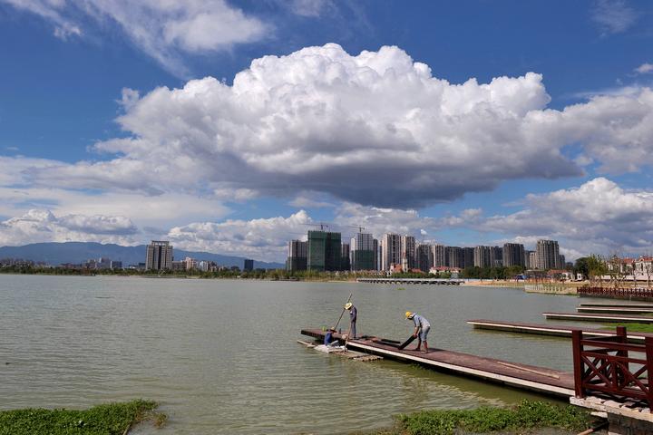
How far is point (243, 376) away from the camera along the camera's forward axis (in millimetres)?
21266

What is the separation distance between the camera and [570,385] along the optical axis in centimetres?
1577

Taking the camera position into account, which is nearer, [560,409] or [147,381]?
[560,409]

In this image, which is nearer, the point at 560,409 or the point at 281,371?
the point at 560,409

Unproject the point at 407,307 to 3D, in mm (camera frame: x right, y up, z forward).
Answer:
(11545, -12834, 68625)

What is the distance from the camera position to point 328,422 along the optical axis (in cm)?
1466

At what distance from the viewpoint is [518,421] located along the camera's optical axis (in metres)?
13.6

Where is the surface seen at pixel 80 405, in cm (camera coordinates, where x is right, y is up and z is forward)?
(-844, -645, 1653)

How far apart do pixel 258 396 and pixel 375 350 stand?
9.23m

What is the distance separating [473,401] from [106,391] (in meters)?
13.6

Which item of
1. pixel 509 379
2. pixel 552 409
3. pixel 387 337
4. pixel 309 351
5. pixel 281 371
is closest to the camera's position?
pixel 552 409

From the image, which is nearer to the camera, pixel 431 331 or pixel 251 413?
pixel 251 413

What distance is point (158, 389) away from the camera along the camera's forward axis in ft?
62.1

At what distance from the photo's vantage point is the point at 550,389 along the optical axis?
15.9 m

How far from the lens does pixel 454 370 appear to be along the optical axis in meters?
20.4

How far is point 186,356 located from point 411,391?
1321cm

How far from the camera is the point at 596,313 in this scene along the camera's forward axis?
5006 cm

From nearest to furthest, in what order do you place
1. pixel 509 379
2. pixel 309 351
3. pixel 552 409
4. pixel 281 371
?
pixel 552 409, pixel 509 379, pixel 281 371, pixel 309 351

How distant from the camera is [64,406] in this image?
16406 millimetres

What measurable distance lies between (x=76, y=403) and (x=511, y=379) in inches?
608

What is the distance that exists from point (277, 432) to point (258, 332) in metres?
23.2

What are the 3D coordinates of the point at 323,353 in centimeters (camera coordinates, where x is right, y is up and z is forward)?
(-18, -756, 2672)

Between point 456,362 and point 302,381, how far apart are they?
660 centimetres
